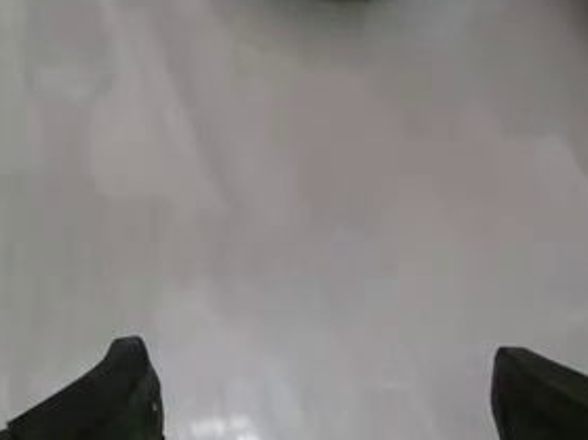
Looking through the camera, point (x=207, y=300) is about 8 inches away.
The camera sees point (x=504, y=407) at a depth of 4 inches.
Depth comparison of point (x=468, y=112) and point (x=357, y=413): the farther is point (x=468, y=112).
The camera sees point (x=315, y=306) at a depth of 8 inches.
Along the camera's viewing axis, point (x=116, y=163) is 8 inches out.
The camera depth at point (x=28, y=127) is 8 inches.
The Euclidean distance from point (x=468, y=112) to point (x=357, y=413) measures 5 inches.
